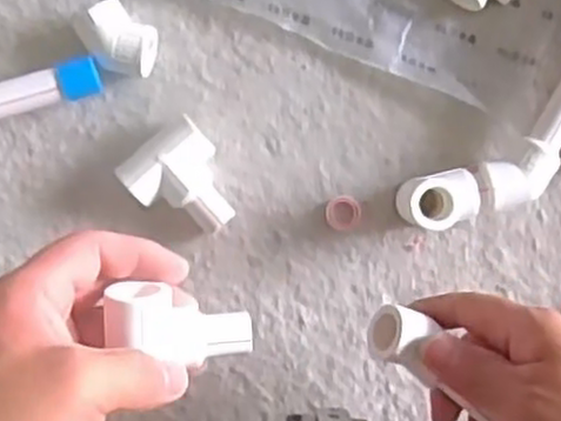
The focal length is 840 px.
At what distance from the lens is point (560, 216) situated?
51.8 centimetres

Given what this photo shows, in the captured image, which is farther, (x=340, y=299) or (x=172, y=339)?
(x=340, y=299)

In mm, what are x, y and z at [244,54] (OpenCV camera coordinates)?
(-22, -96, 518)

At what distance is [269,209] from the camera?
0.516 meters

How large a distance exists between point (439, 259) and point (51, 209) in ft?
0.785

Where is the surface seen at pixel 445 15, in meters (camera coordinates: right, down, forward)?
(0.104, -0.123, 0.520)

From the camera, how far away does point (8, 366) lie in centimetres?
32.2

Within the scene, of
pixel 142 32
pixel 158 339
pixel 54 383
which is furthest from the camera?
pixel 142 32

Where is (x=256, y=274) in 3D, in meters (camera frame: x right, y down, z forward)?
(-0.014, 0.039, 0.515)

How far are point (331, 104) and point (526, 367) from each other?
21.3 centimetres

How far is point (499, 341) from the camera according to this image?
1.336 ft

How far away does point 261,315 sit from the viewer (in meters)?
0.515

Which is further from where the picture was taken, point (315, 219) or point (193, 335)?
point (315, 219)

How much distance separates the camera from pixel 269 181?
0.517 meters

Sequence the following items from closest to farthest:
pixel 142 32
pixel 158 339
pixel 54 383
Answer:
pixel 54 383 → pixel 158 339 → pixel 142 32

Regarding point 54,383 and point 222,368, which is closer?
point 54,383

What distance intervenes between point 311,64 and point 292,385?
0.199 metres

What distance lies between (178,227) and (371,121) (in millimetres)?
135

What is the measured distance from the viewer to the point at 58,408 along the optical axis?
0.316m

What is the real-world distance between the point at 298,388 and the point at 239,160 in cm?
14.5

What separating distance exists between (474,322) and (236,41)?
0.226 m

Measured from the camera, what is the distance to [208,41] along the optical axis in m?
0.517

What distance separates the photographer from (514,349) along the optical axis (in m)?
0.399
